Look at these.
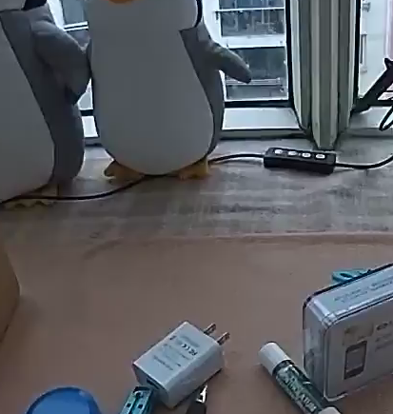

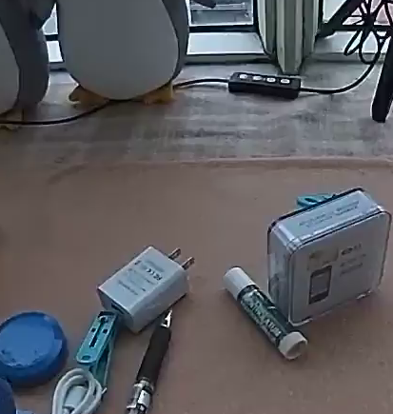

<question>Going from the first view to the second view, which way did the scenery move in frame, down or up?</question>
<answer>up</answer>
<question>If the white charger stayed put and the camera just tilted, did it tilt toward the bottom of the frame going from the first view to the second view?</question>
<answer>yes</answer>
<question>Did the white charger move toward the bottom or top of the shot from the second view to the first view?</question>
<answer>bottom</answer>
